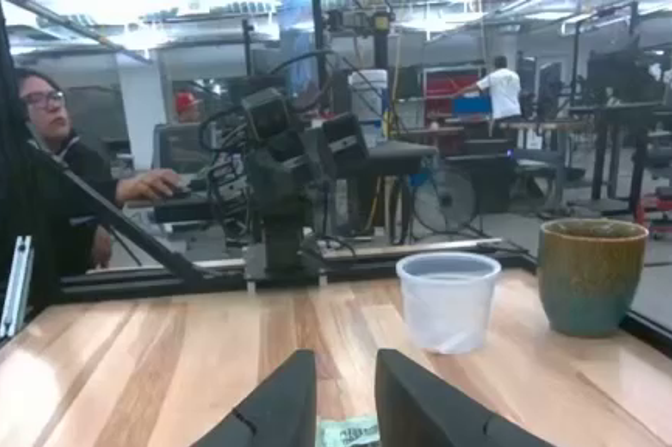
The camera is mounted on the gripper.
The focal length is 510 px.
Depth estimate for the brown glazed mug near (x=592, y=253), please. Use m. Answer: That's 0.497 m.
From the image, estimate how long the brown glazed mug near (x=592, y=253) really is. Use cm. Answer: About 13.4 cm, I think.
